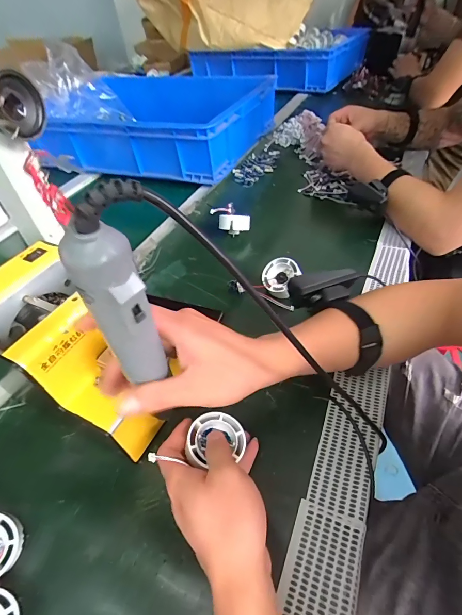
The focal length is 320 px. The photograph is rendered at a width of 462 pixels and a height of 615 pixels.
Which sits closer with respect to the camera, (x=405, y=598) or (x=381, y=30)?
(x=405, y=598)

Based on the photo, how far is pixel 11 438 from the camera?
353 millimetres

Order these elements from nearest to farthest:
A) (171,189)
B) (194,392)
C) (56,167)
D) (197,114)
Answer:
1. (194,392)
2. (171,189)
3. (56,167)
4. (197,114)

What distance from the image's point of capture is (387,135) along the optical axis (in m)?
0.80

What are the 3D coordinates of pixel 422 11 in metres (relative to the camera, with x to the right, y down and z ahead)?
(0.642, -0.984, 1.130)

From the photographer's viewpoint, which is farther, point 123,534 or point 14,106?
point 14,106

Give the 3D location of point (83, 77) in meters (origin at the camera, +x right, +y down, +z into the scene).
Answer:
(-0.394, -0.613, 0.924)

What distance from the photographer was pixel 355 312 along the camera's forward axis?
0.31m

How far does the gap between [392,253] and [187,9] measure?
125.6 centimetres

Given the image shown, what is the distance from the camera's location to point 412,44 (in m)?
1.27

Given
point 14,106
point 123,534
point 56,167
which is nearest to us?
point 123,534

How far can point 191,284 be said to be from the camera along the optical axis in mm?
511

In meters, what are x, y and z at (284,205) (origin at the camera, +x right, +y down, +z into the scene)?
(0.112, -0.209, 0.680)

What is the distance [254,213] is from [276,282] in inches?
9.38

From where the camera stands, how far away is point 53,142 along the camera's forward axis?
862mm

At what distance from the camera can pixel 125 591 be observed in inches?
9.63

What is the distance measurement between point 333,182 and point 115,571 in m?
0.74

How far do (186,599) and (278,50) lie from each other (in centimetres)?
144.1

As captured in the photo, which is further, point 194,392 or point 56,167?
point 56,167

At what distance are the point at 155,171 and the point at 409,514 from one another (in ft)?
2.69

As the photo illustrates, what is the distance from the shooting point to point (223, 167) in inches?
29.78

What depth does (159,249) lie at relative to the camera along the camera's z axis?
57.4 centimetres

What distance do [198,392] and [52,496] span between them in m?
0.20
